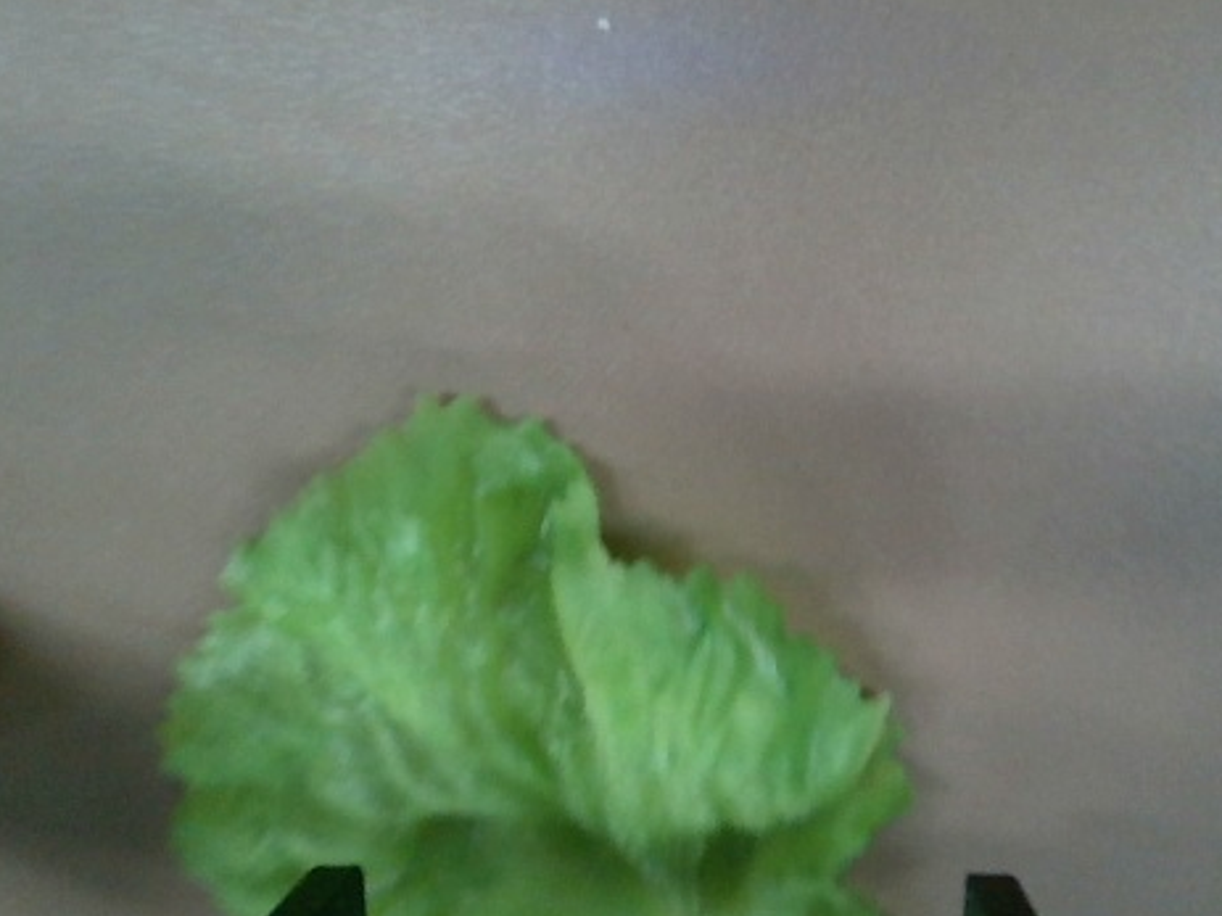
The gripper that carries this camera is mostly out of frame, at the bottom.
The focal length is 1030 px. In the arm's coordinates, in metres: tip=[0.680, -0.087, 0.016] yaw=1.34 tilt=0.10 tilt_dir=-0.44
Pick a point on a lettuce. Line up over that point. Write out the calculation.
Lettuce: at (603, 790)
Going straight down, the gripper lands at: (674, 883)
Gap right in the picture ≈ -0.011 m
Gap up in the picture ≈ 0.018 m
Picture right, in the arm's axes = (cos(yaw), sin(yaw)) = (cos(1.34), sin(1.34)) = (0.229, 0.973)
Picture up, in the arm's axes = (-sin(yaw), cos(yaw)) = (-0.973, 0.229)
Move = gap right * picture right + gap up * picture up = -0.011 * (0.229, 0.973) + 0.018 * (-0.973, 0.229) = (-0.020, -0.007) m
Goal = tip + move = (0.680, -0.087) + (-0.020, -0.007) = (0.660, -0.094) m
Length of the move = sqrt((-0.020)^2 + (-0.007)^2) = 0.021 m
Already lined up (within 0.02 m)? 0.021 >= 0.02, so no
